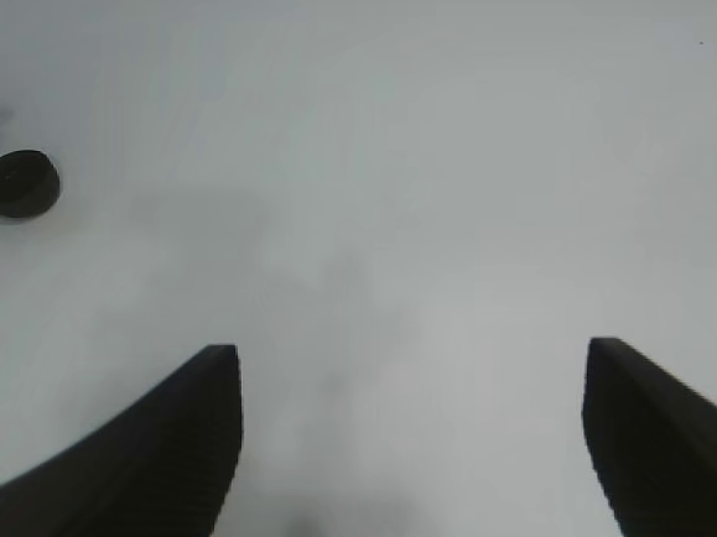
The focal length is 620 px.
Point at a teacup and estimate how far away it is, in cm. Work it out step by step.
Pixel: (26, 183)
Opposite edges: (30, 150), (30, 218)
Size in pixels = 218 - 150 = 68 px
Real size ≈ 4.8 cm
Depth = focal length * real size / size in pixels = 620 * 4.8 / 68 = 43.8 cm
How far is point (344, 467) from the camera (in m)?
0.334
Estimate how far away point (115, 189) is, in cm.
43.6
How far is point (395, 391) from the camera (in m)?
0.359
